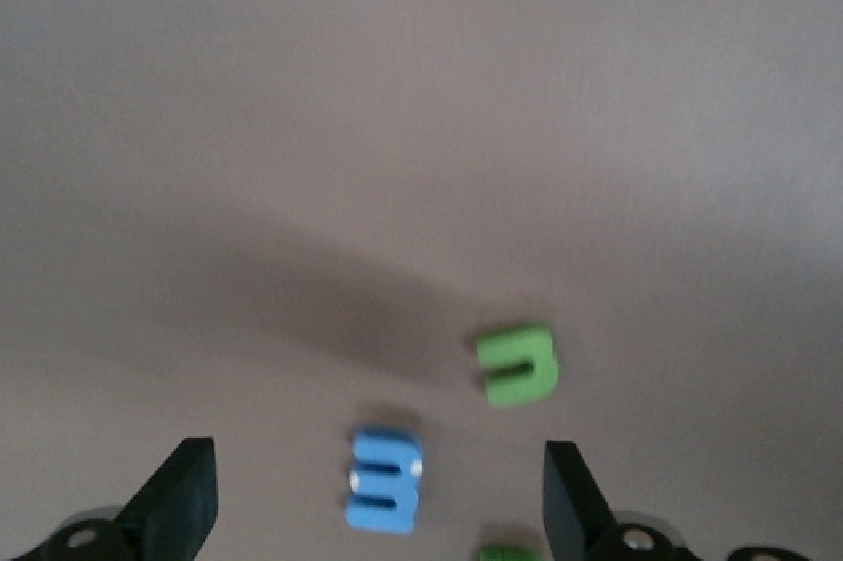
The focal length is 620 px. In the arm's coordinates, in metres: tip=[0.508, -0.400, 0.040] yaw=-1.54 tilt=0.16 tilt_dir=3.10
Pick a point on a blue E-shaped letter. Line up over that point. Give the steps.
Blue E-shaped letter: at (384, 478)
Going straight down, the gripper lands at: (388, 395)
Offset right in the image: about -0.002 m
Offset up in the image: about -0.027 m
Image right, in the arm's axes = (cos(yaw), sin(yaw)) = (cos(-1.54), sin(-1.54)) = (0.031, -1.000)
Image up, in the arm's axes = (-sin(yaw), cos(yaw)) = (1.000, 0.031)
Move = offset right * image right + offset up * image up = -0.002 * (0.031, -1.000) + (-0.027) * (1.000, 0.031) = (-0.027, 0.001) m
Goal = tip + move = (0.508, -0.400) + (-0.027, 0.001) = (0.481, -0.399) m
Distance to move = sqrt((-0.027)^2 + 0.001^2) = 0.027 m
Lined up to begin with (within 0.02 m)? 0.027 >= 0.02, so no
